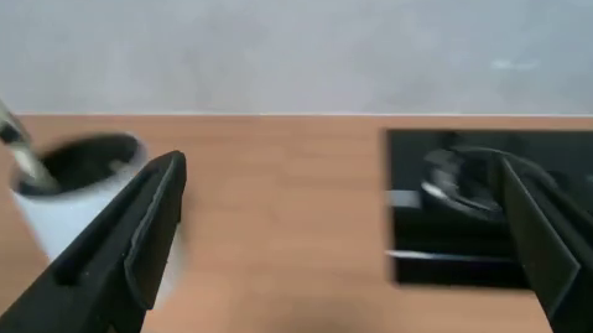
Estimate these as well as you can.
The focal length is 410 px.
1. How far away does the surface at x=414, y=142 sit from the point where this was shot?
73.2 cm.
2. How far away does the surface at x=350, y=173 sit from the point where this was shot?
67.6 cm.
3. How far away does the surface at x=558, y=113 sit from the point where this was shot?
77.3 cm.
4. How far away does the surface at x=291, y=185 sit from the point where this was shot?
66.4 cm.
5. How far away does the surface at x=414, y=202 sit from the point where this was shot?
60.7 cm.
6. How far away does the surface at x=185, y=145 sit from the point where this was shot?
76.7 cm.
